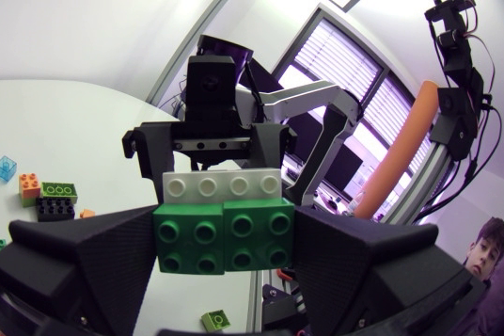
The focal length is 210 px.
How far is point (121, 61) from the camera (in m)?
0.931
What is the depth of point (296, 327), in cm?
22.9
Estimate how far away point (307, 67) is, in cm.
228.9
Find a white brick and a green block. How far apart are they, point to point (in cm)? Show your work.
White brick: pixel (225, 184), depth ~ 11.3 cm
Green block: pixel (229, 234), depth ~ 9.7 cm
Offset across the image ~ 2.2 cm
Depth offset = 11.3 - 9.7 = 1.6 cm
Distance = sqrt(offset across the image**2 + depth offset**2) = sqrt(2.2**2 + 1.6**2) = 2.7 cm
